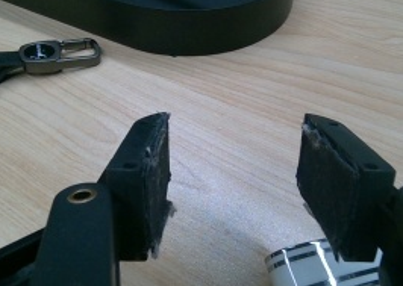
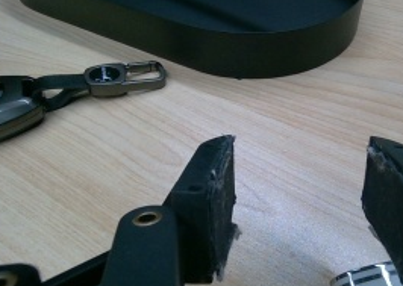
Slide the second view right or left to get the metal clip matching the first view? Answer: Left
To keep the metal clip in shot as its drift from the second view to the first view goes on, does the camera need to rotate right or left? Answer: Left
